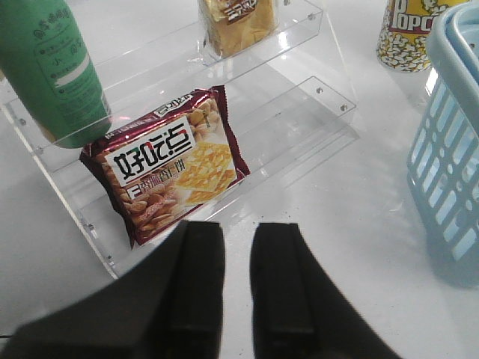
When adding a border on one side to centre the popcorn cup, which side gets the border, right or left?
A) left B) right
B
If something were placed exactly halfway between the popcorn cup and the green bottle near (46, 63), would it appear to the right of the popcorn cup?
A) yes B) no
B
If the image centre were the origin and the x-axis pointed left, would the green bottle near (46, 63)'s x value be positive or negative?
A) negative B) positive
B
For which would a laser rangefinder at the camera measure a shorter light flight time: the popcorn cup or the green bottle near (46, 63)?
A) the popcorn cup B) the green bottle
B
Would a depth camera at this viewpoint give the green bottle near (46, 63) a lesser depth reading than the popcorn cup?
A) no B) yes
B
